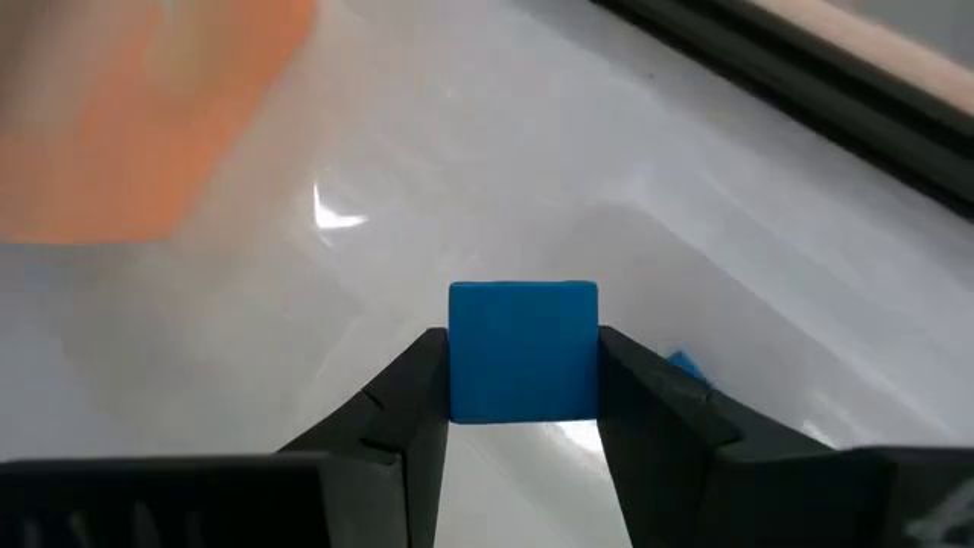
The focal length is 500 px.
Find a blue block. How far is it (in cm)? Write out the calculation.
Location: (522, 321)
Edges: (523, 282), (523, 420)
Apparent size = 420 - 282 = 138 px
Real size: about 2.7 cm
Depth = focal length * real size / apparent size = 500 * 2.7 / 138 = 9.8 cm
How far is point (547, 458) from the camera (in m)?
0.204
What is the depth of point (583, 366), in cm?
9.8
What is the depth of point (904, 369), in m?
0.168
